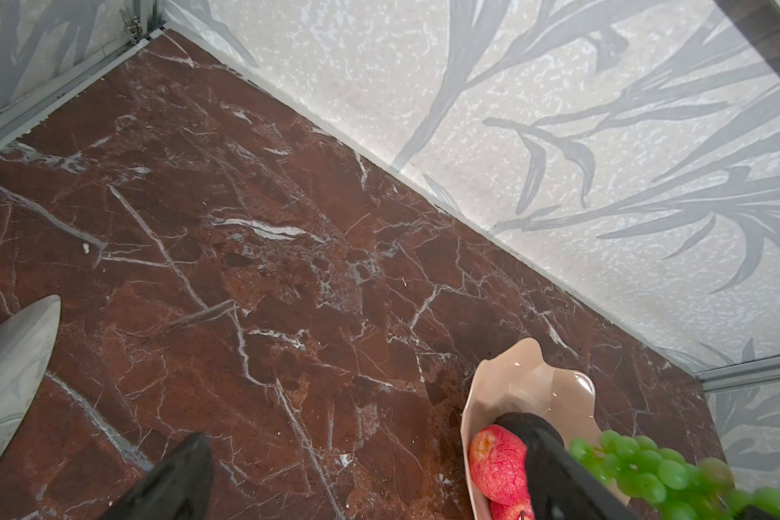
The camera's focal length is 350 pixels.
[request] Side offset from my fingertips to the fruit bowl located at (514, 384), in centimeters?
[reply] That's 18.1 cm to the right.
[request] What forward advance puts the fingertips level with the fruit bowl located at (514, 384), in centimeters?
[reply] Still 25.0 cm.
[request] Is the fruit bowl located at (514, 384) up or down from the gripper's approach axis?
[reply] The gripper should go down.
